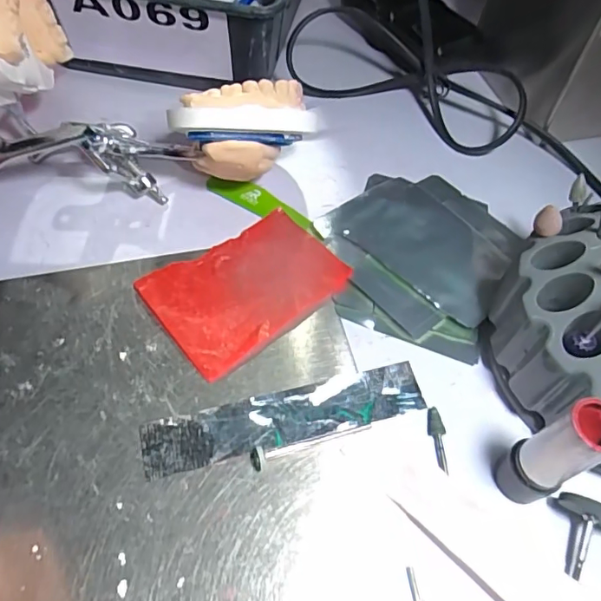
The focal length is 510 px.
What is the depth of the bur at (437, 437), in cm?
19.6
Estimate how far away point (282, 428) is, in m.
0.197
